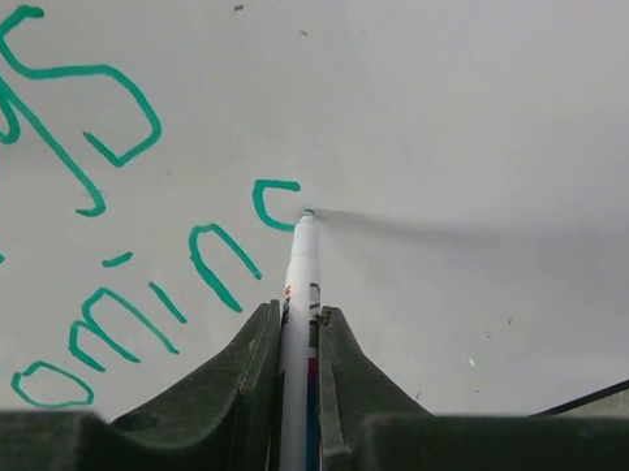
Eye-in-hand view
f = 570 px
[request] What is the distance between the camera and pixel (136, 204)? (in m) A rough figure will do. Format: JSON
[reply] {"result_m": 0.19}
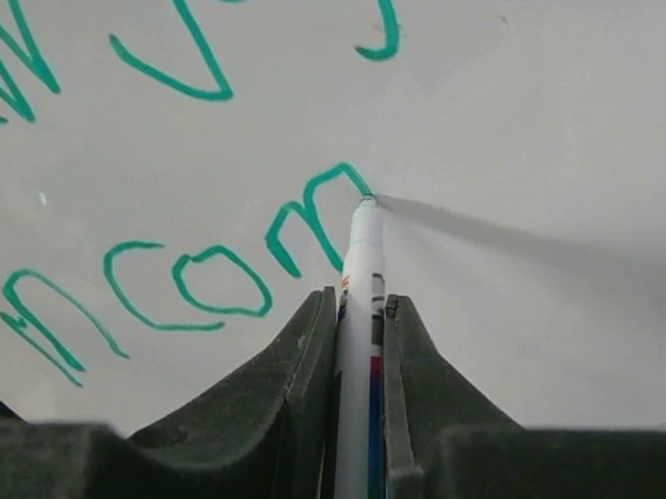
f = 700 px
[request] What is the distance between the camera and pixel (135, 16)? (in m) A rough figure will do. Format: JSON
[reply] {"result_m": 0.17}
